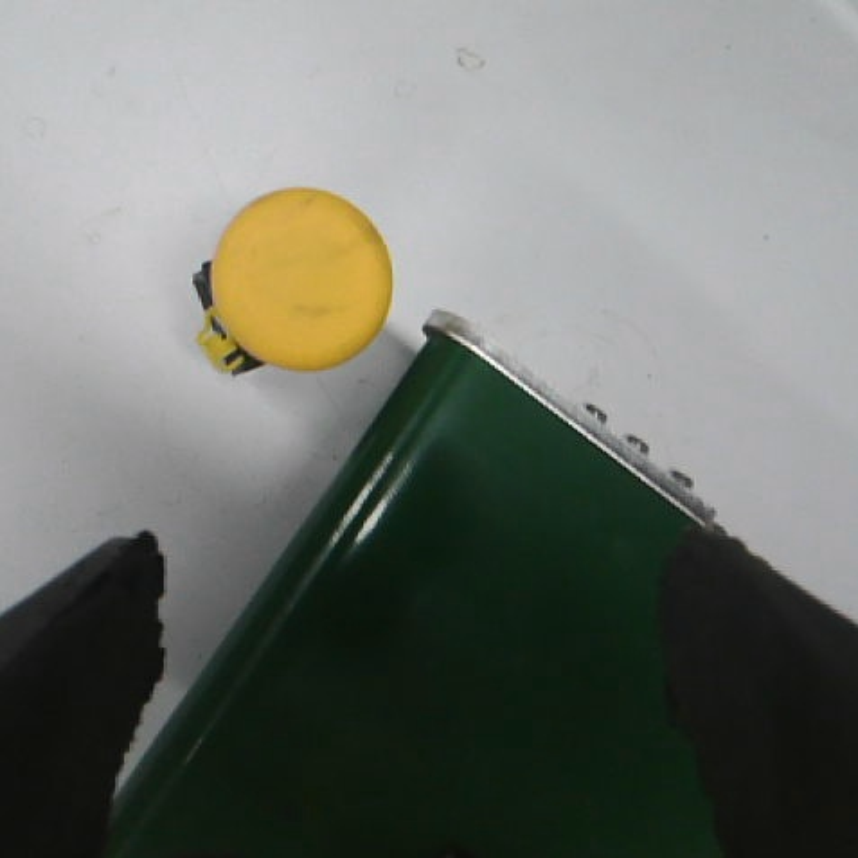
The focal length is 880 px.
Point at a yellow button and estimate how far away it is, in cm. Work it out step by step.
Position in the image: (303, 274)
Edge pixels: (211, 279), (391, 279)
Apparent span = 391 - 211 = 180 px
Physical span ~ 3.8 cm
Depth = focal length * physical span / apparent span = 880 * 3.8 / 180 = 18.6 cm
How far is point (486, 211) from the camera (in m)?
0.275
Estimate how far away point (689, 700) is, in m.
0.112
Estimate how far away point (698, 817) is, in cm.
21.6
